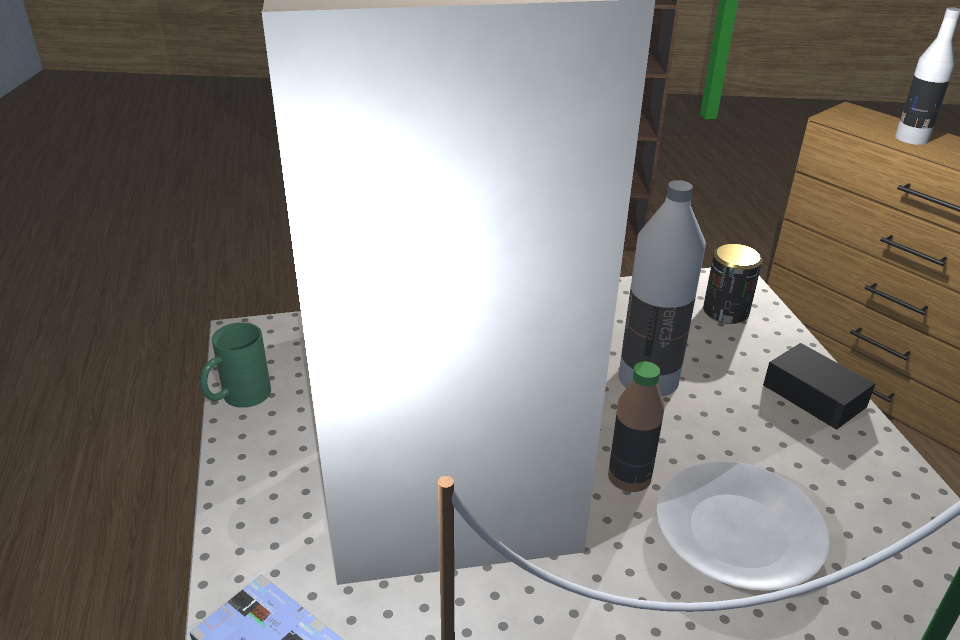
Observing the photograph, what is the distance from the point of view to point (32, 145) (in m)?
3.62

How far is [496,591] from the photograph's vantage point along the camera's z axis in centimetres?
93.5

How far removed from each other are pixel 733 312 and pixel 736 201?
2073mm

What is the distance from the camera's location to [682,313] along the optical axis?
113.0 cm

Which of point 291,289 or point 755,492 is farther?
point 291,289

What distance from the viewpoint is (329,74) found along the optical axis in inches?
24.21

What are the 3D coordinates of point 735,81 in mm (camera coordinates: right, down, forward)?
(1258, -1175, 4173)

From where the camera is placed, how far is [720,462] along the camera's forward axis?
1.07 m

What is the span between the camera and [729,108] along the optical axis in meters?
4.08

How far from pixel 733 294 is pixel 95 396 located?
1.75 metres

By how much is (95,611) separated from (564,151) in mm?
1544

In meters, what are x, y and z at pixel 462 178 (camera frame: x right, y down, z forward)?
(-0.014, -0.114, 0.681)

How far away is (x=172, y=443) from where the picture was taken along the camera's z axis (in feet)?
7.03

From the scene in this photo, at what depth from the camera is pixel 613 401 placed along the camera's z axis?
1200 mm

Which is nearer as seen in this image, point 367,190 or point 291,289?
point 367,190

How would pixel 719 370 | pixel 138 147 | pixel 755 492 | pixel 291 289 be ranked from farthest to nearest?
1. pixel 138 147
2. pixel 291 289
3. pixel 719 370
4. pixel 755 492

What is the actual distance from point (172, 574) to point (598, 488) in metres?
1.15
